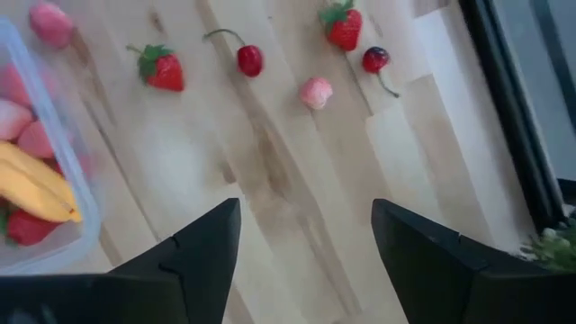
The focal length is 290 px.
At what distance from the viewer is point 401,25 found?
0.28 meters

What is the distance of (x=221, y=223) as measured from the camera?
0.267 feet

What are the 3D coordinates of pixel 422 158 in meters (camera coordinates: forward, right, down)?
(0.297, 0.138, -0.003)

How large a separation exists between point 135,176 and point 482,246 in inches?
10.18

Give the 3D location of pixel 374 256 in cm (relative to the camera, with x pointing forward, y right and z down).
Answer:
(29.6, 8.9, 9.6)

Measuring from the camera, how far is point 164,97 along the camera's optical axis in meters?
0.26

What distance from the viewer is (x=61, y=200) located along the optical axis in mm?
220

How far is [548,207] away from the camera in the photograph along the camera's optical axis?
0.31 meters

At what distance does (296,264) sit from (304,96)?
0.16 meters

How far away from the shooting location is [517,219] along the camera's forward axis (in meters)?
0.32

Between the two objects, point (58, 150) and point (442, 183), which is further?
point (442, 183)

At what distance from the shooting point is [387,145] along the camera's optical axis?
0.29 m

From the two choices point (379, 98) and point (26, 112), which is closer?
point (26, 112)

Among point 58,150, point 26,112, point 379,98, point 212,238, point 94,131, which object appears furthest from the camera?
point 379,98

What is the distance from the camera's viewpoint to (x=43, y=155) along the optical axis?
0.22 m

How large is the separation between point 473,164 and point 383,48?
0.505 feet

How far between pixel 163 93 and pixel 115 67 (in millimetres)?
44
